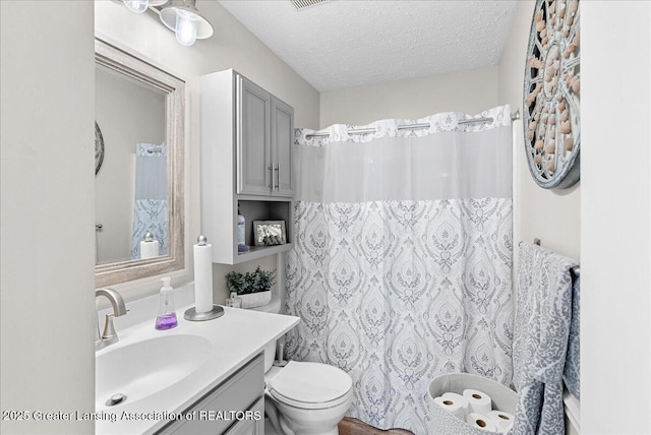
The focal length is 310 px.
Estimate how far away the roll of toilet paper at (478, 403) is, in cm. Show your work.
Edge pixels: (463, 397), (490, 397)
Real size: about 14.1 cm
Apparent size = 490 - 463 = 27 px
Distance from the camera = focal length * real size / apparent size = 310 * 14.1 / 27 = 161.9 cm
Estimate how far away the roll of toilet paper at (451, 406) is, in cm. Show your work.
Edge pixels: (435, 398), (466, 417)
Real size: about 19.1 cm
Apparent size = sqrt((466 - 435)^2 + (417 - 398)^2) = 36 px
Distance from the camera = focal length * real size / apparent size = 310 * 19.1 / 36 = 164.5 cm
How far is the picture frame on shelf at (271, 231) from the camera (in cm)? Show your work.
Edge pixels: (253, 232), (286, 232)
Real size: about 22.2 cm
Apparent size = 286 - 253 = 33 px
Distance from the camera = focal length * real size / apparent size = 310 * 22.2 / 33 = 208.5 cm
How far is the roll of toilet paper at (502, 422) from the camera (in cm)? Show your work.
Edge pixels: (488, 416), (514, 417)
Real size: about 12.7 cm
Apparent size = sqrt((514 - 488)^2 + (417 - 416)^2) = 26 px
Distance from the camera = focal length * real size / apparent size = 310 * 12.7 / 26 = 151.4 cm
